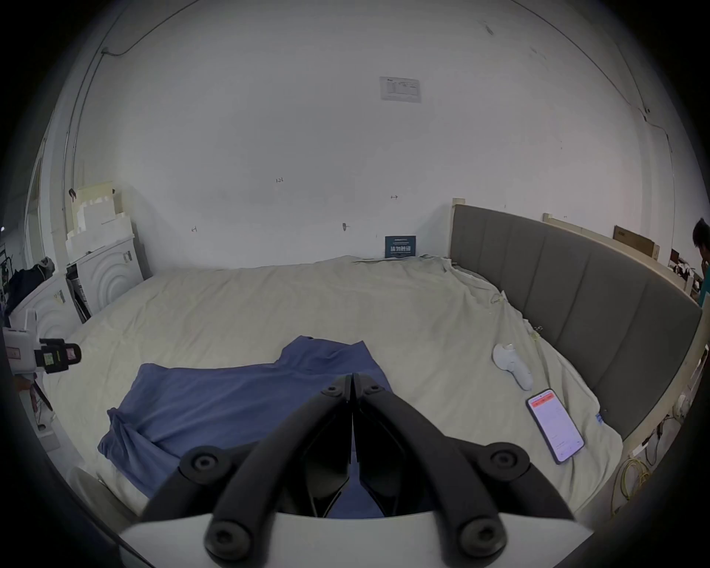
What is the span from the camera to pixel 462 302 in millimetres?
614

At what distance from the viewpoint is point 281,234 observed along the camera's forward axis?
111.3 centimetres

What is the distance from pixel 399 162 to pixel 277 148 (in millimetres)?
654

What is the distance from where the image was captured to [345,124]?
88.3 centimetres

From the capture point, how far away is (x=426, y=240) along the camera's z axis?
114.8cm

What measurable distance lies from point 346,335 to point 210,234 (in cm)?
113.7

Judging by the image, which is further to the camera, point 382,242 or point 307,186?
point 382,242

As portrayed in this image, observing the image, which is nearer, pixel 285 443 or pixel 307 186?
pixel 285 443

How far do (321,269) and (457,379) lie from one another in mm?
784

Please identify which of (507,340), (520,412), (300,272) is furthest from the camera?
(300,272)

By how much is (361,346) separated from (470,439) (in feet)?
0.986

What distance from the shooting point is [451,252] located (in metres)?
1.027

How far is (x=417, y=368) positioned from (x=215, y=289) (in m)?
0.881

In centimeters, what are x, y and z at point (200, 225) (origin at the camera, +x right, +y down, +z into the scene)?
(-97.9, -37.1, 106.2)

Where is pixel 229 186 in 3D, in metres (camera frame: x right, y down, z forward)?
(-0.725, -0.565, 0.984)

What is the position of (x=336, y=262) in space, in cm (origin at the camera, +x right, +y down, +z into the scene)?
(-9.9, -11.4, 109.3)

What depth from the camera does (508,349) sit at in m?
0.377

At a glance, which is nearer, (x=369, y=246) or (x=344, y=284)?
(x=344, y=284)

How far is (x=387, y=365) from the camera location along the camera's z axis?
0.431 metres

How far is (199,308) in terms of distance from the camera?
25.78 inches

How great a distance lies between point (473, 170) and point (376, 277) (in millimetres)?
867

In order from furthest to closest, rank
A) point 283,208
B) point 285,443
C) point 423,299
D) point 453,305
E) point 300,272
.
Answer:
point 283,208 → point 300,272 → point 423,299 → point 453,305 → point 285,443

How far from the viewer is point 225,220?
106.2 centimetres
